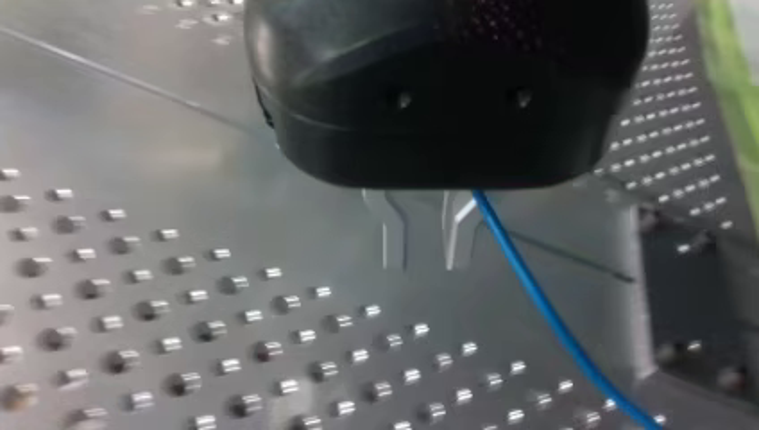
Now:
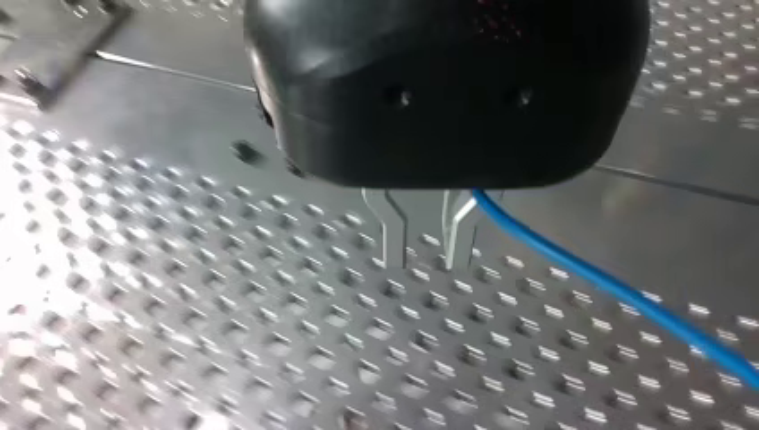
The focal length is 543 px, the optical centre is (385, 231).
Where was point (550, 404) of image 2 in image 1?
out of view
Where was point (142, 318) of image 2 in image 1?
out of view
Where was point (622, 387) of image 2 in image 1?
out of view
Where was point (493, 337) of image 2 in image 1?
out of view
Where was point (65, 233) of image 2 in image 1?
out of view
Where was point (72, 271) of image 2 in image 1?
out of view
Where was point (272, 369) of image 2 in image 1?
out of view
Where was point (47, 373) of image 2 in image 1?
out of view
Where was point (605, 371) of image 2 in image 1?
out of view
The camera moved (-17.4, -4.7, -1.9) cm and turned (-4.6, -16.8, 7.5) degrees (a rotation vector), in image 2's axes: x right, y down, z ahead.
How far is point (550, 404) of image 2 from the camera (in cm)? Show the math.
Match in image 1: out of view, so can't triangulate
Estimated depth ~ 21.8 cm
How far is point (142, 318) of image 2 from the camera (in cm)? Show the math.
Match in image 1: out of view, so can't triangulate
Estimated depth ~ 24.5 cm
